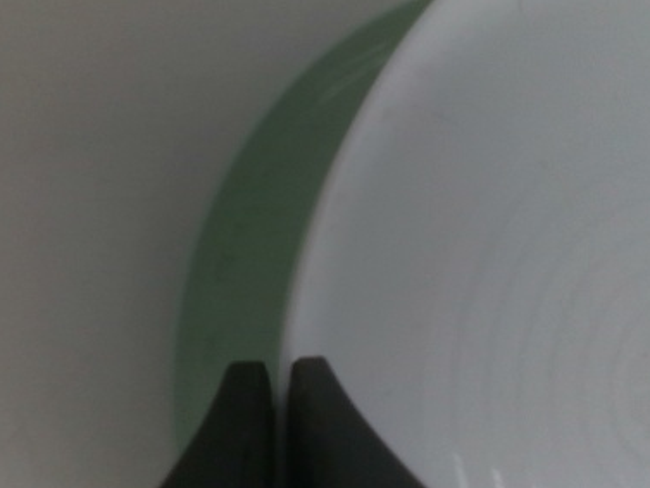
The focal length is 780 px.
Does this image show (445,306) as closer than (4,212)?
Yes

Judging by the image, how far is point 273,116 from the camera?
186 mm

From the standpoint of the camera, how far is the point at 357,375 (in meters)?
0.135

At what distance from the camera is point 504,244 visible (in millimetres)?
140

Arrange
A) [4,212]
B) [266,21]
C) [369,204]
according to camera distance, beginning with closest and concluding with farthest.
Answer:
[369,204], [4,212], [266,21]

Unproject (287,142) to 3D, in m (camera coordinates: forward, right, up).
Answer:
(0.187, -0.009, 0.025)

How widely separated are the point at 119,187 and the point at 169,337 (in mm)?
35

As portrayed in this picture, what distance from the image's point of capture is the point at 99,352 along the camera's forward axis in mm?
165

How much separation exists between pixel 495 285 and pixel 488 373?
15mm

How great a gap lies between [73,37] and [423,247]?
0.305ft

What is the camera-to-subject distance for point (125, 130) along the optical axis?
0.172m

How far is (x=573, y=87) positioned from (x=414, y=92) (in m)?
0.029

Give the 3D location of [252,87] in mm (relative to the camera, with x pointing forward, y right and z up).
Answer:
(184, -17, 37)

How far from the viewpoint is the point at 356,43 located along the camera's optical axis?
196 millimetres

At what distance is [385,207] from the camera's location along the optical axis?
136 millimetres

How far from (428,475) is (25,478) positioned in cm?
8.2

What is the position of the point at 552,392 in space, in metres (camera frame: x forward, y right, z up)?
(0.144, 0.040, -0.026)

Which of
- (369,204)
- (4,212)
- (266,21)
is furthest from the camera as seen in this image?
(266,21)

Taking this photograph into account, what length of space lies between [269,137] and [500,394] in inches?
3.21

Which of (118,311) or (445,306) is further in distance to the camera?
(118,311)

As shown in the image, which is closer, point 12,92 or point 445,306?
point 445,306

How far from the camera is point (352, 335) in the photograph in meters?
0.136

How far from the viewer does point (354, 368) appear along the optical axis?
5.33 inches
